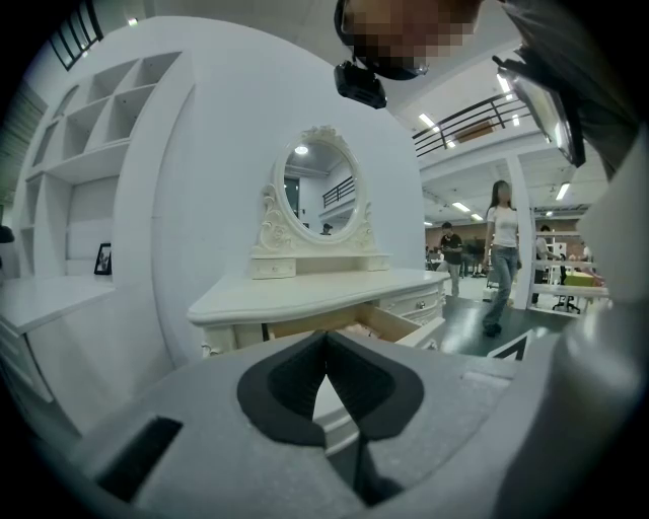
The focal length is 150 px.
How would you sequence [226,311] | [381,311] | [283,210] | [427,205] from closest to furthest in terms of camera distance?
[226,311]
[381,311]
[283,210]
[427,205]

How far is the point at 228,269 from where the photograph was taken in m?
0.597

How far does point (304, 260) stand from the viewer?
64.8 cm

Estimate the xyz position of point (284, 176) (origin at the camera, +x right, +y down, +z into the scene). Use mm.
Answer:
(-185, -402, 690)

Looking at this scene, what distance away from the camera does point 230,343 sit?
24.0 cm

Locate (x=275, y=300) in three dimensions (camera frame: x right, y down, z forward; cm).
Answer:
(-9.8, 8.8, 30.8)

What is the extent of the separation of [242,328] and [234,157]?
2.400 ft

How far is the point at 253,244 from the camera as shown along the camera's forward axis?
639 millimetres

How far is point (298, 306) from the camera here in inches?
11.07

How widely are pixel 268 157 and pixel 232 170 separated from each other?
18.2cm

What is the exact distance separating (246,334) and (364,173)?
101.4 cm

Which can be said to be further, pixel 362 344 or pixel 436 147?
pixel 436 147

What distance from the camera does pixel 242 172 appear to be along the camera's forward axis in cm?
60.2

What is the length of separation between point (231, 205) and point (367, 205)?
2.380 feet

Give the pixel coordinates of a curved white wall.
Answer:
(202, 141)

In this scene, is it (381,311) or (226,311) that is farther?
(381,311)

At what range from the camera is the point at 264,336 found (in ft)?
0.907

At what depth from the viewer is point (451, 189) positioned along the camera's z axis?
3.248 metres
